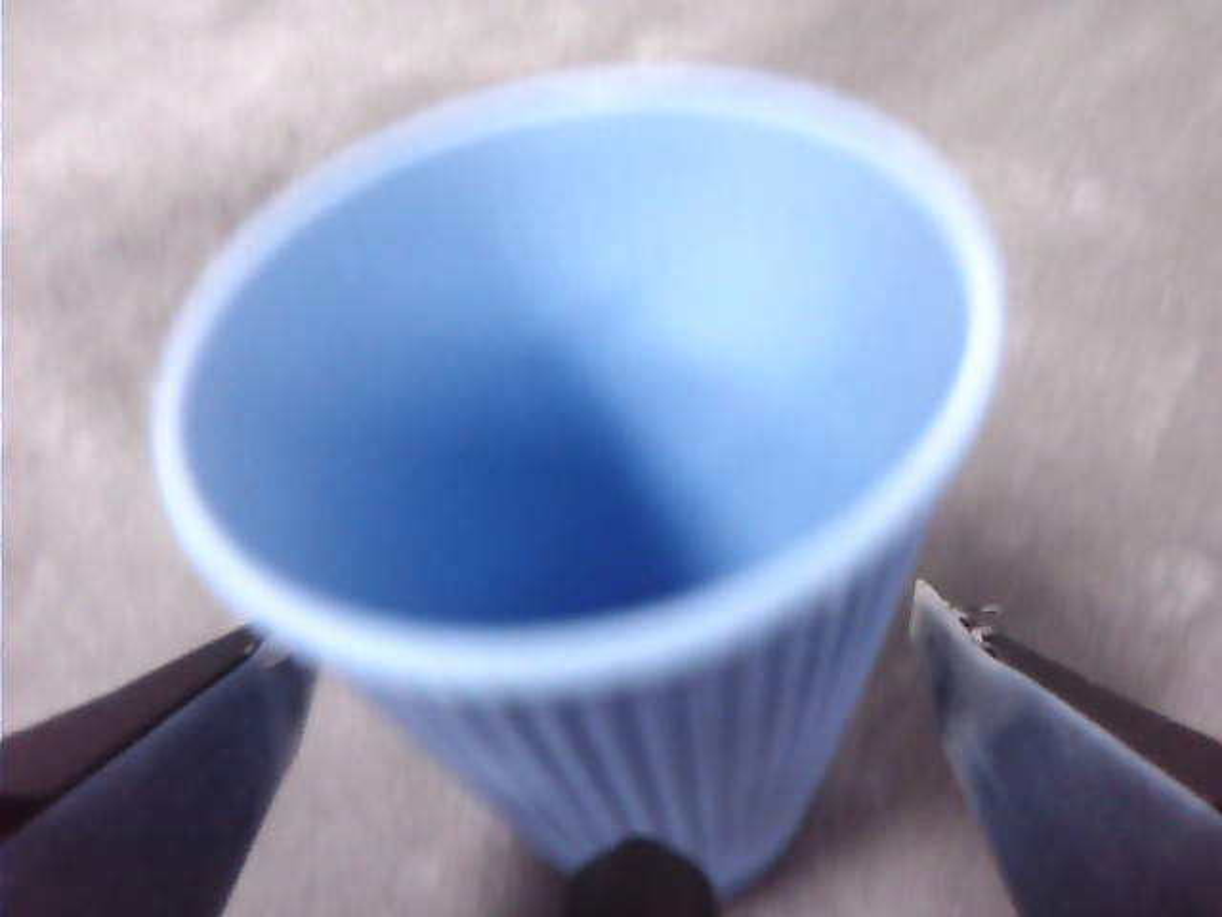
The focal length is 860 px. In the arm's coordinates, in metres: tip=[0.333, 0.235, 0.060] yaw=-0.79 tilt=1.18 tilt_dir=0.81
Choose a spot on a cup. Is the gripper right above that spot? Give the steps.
Cup: pixel (592, 516)
Where the gripper would land: (641, 759)
Error right in the picture: about -0.006 m
Error up in the picture: about 0.025 m
Picture right, in the arm's axes = (cos(yaw), sin(yaw)) = (cos(-0.79), sin(-0.79)) = (0.704, -0.710)
Picture up, in the arm's axes = (-sin(yaw), cos(yaw)) = (0.710, 0.704)
Move = error right * picture right + error up * picture up = -0.006 * (0.704, -0.710) + 0.025 * (0.710, 0.704) = (0.014, 0.022) m
New position = tip + move = (0.333, 0.235) + (0.014, 0.022) = (0.347, 0.257) m
Distance to move = sqrt(0.014^2 + 0.022^2) = 0.026 m
Lined up (within 0.02 m)? 0.026 >= 0.02, so no
